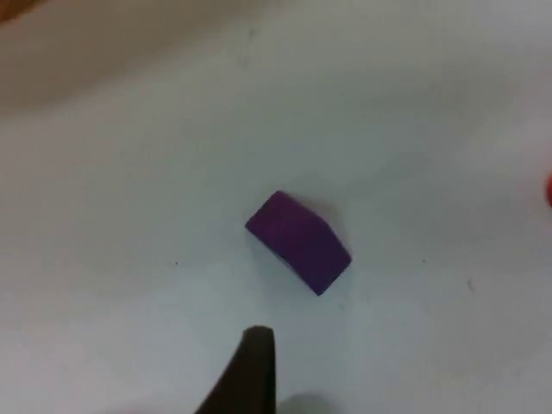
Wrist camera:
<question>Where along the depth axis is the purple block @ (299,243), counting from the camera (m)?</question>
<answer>0.287 m</answer>
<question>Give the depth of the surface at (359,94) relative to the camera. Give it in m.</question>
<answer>0.316 m</answer>
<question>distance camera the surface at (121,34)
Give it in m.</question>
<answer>0.300 m</answer>
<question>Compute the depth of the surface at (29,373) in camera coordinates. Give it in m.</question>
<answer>0.278 m</answer>
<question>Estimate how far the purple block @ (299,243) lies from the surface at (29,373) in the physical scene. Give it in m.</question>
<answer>0.158 m</answer>
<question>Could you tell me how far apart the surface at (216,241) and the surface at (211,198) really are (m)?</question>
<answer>0.025 m</answer>
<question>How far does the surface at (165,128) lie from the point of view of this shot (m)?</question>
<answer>0.299 m</answer>
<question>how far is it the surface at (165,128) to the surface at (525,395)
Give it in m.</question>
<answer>0.262 m</answer>
